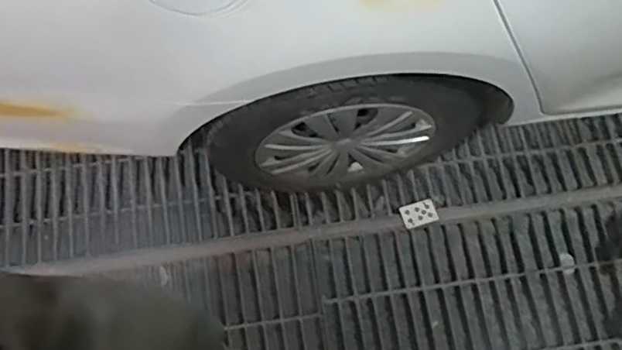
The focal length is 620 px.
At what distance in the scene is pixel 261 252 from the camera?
1561mm

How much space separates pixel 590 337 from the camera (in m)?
1.48

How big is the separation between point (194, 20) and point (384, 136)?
0.57 metres

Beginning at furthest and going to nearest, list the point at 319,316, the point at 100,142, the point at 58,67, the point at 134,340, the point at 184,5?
the point at 319,316
the point at 100,142
the point at 58,67
the point at 184,5
the point at 134,340

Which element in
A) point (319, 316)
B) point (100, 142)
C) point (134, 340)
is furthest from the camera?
point (319, 316)

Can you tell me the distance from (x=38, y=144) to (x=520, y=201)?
44.36 inches

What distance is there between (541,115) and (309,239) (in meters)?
0.62

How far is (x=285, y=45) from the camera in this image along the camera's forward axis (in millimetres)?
894

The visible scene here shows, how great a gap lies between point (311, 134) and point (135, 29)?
1.594 ft

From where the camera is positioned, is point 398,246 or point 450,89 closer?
point 450,89

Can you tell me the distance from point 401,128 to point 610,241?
0.67 m

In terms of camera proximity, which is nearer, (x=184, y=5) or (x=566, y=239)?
(x=184, y=5)

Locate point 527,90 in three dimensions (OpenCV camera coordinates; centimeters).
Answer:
(41.0, -15.9, 117.6)

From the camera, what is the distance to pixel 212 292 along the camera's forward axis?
153.3 centimetres

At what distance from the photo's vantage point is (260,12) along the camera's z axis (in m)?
0.85

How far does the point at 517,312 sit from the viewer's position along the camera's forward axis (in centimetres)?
150.0

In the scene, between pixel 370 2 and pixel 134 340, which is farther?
pixel 370 2

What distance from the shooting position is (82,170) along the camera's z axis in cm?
166.4

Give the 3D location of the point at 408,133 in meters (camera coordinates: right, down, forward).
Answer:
(0.205, -0.088, 1.312)

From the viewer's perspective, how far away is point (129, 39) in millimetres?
895

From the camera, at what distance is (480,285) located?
1515 mm

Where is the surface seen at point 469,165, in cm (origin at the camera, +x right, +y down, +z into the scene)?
(41.5, -2.5, 162.0)

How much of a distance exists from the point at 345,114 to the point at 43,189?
0.90 m
